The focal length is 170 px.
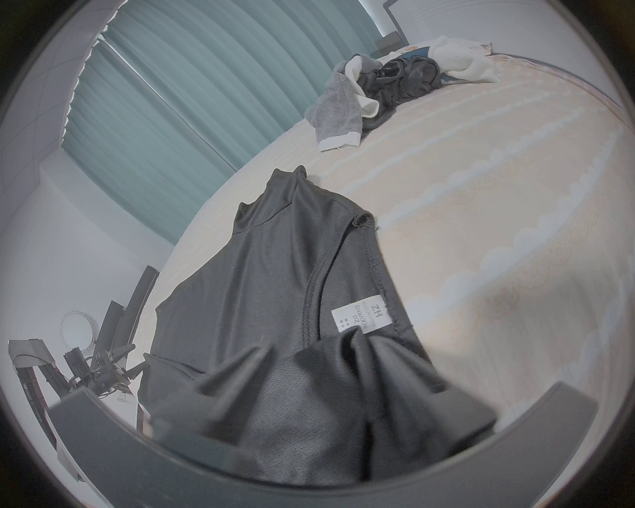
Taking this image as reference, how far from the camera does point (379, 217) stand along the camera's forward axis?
142 millimetres

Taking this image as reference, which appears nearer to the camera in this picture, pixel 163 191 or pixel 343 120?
pixel 343 120

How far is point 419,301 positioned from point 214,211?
79.1 centimetres

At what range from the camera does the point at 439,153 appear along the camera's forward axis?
0.14 metres

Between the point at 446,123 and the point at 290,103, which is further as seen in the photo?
the point at 290,103

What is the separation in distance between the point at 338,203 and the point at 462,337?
0.15 meters

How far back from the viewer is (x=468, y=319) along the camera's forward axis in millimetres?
68

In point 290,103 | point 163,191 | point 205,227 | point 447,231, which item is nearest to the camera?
point 447,231

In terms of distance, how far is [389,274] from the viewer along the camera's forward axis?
0.361ft

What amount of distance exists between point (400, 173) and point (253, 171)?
668 millimetres

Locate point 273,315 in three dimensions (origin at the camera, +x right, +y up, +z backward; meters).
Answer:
(-0.038, -0.054, -0.145)

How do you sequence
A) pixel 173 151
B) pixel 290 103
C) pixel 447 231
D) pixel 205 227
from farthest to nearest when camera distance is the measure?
1. pixel 173 151
2. pixel 290 103
3. pixel 205 227
4. pixel 447 231

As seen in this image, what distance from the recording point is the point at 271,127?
1.23 meters

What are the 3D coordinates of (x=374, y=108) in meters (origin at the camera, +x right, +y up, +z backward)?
(0.098, 0.250, -0.232)

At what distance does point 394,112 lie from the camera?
0.839 ft

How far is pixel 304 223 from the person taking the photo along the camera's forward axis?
0.606 feet

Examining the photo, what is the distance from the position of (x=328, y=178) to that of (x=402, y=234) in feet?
0.50

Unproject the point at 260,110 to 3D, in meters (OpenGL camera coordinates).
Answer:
(-0.462, 1.176, -1.113)

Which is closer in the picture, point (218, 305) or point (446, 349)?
point (446, 349)

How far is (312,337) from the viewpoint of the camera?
0.11m

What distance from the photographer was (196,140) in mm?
1208

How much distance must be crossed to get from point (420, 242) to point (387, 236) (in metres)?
0.03

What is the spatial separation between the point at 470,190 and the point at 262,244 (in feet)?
0.76
